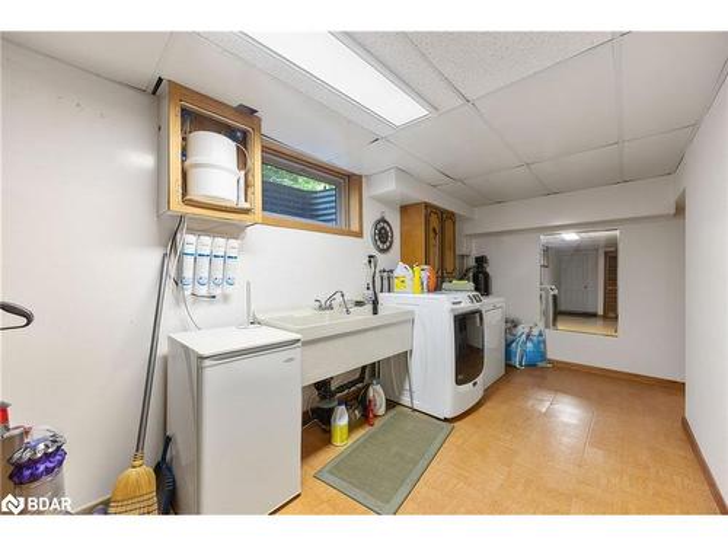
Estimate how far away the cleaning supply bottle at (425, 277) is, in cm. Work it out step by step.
Opposite edges: (425, 265), (425, 292)
Real span ≈ 28.3 cm
Apparent span = 292 − 265 = 27 px
Focal length ≈ 270 px
Distance from the camera = focal length × real span ÷ apparent span = 270 × 28.3 ÷ 27 = 283.0 cm
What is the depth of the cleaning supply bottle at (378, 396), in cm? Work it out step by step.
Opposite edges: (374, 379), (381, 416)
Real span ≈ 31.6 cm
Apparent span = √((381 − 374)² + (416 − 379)²) = 38 px
Distance from the camera = focal length × real span ÷ apparent span = 270 × 31.6 ÷ 38 = 224.5 cm
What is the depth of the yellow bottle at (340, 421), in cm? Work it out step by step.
Opposite edges: (339, 402), (339, 446)
Real span ≈ 31.4 cm
Apparent span = 446 − 402 = 44 px
Distance from the camera = focal length × real span ÷ apparent span = 270 × 31.4 ÷ 44 = 192.7 cm
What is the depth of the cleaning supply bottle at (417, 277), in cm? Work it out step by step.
Opposite edges: (417, 265), (417, 293)
Real span ≈ 27.6 cm
Apparent span = 293 − 265 = 28 px
Distance from the camera = focal length × real span ÷ apparent span = 270 × 27.6 ÷ 28 = 266.1 cm
